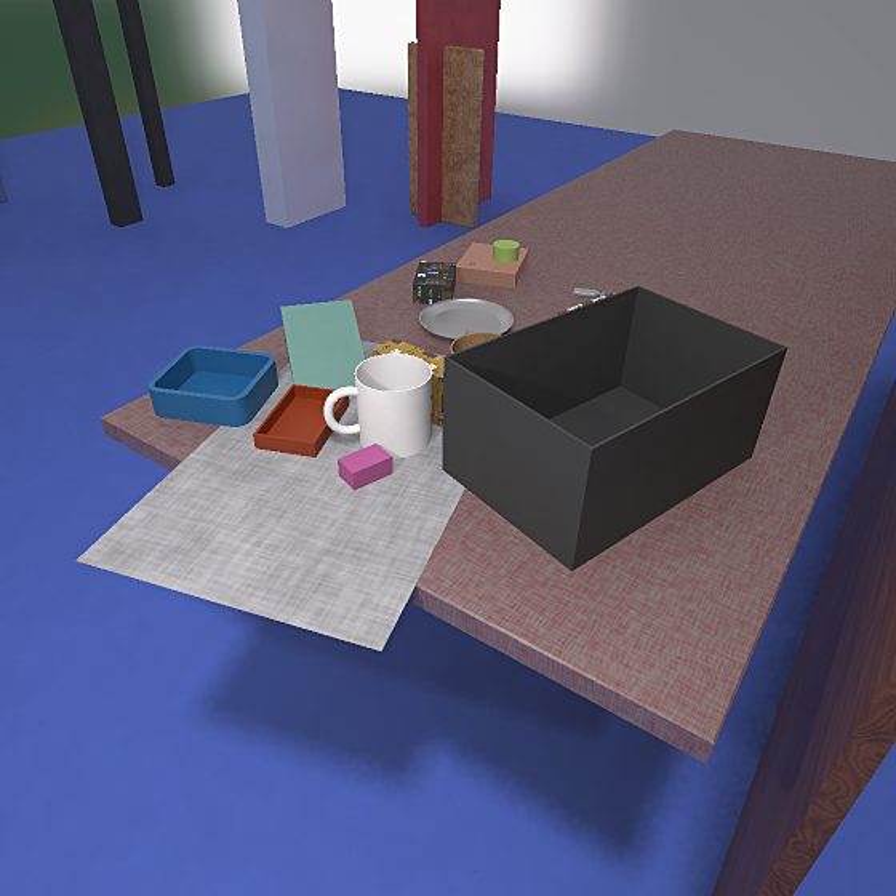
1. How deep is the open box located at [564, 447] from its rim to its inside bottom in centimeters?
~13.7 cm
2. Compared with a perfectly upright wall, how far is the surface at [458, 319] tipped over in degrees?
~90°
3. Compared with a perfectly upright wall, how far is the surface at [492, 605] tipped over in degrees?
~90°
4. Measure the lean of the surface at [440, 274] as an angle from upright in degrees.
~90°
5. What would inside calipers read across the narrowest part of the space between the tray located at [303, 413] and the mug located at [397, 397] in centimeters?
~1.4 cm
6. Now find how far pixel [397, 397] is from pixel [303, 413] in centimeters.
~16.6 cm
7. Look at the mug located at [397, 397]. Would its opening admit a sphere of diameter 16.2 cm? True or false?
false
